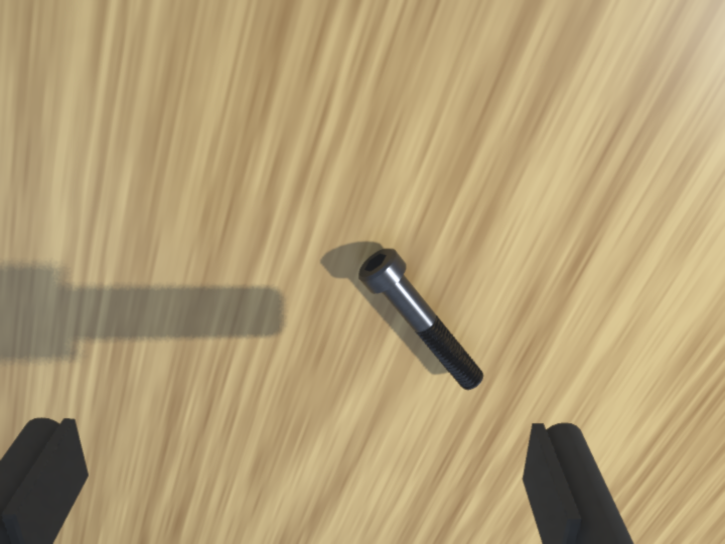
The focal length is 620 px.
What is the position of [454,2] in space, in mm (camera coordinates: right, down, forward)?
(21, -61, 141)

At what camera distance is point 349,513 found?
219 mm

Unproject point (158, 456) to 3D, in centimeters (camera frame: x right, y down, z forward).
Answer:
(-6.6, 6.0, 20.2)

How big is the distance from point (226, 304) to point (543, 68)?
0.104 m

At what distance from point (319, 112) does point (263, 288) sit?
5.2cm

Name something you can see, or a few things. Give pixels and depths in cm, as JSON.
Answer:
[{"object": "bolt", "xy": [418, 314], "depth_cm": 16.9}]

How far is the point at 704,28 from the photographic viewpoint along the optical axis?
14.6cm

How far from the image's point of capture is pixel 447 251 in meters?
0.171

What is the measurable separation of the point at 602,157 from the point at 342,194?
0.068 m

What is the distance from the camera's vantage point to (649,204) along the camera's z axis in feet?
0.549

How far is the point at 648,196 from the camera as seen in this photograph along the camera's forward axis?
0.166 meters

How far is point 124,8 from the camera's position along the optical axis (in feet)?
0.454

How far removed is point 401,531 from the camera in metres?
0.225

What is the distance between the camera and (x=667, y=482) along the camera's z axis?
0.219 metres

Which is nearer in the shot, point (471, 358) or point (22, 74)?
point (22, 74)

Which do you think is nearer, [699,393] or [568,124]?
[568,124]

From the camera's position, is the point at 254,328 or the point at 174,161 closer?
the point at 174,161

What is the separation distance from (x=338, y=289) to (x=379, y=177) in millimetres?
35
